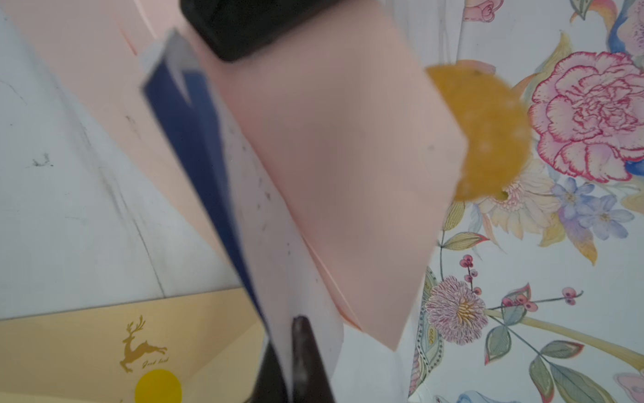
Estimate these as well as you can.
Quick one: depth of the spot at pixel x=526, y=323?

Around 46cm

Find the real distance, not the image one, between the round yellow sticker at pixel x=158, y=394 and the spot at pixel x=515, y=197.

Around 47cm

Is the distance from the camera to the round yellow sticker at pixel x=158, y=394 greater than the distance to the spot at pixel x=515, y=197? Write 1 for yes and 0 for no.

0

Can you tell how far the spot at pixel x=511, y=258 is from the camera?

Around 47cm

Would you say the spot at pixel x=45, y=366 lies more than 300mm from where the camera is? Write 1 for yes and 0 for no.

0

